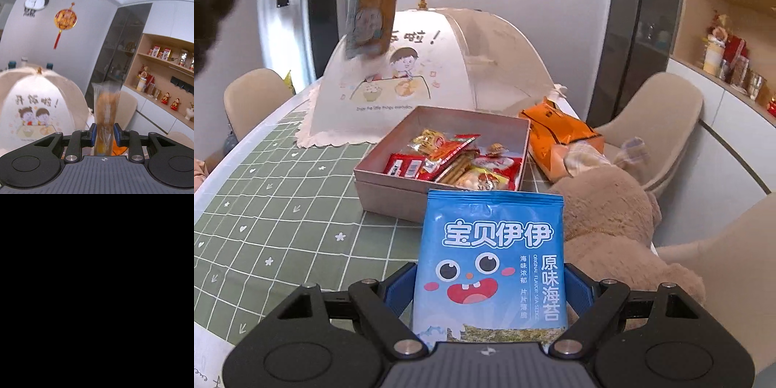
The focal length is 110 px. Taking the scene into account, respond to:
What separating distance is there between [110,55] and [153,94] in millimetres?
924

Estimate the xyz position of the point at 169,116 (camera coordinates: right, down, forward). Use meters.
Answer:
(0.698, 0.190, 0.895)

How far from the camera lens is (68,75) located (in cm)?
194.2

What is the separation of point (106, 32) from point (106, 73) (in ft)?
2.785

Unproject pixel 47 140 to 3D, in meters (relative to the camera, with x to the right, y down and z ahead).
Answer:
(-0.042, 0.036, 0.080)

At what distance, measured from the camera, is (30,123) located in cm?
35.0

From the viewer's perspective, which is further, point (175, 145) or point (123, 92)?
point (123, 92)

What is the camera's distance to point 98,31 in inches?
70.39

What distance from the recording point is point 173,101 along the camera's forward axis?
3.447 ft

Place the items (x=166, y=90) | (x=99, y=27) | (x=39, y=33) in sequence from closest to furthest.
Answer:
1. (x=166, y=90)
2. (x=39, y=33)
3. (x=99, y=27)

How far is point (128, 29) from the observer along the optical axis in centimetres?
146.2

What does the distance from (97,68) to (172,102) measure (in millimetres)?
1395

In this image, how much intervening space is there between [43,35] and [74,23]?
525 mm

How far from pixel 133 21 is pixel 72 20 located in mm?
976

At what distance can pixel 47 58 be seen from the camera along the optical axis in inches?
64.23

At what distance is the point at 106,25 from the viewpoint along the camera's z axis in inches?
70.39

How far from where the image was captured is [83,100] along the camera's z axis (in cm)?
72.0

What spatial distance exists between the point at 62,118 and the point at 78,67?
1676mm

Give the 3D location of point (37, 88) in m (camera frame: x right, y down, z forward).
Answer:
(-0.242, -0.034, 0.404)

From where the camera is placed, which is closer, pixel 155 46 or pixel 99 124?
pixel 99 124

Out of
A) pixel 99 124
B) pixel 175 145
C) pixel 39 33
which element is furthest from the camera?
pixel 39 33

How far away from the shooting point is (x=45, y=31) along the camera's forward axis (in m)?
1.390

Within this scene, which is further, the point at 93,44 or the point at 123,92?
the point at 93,44
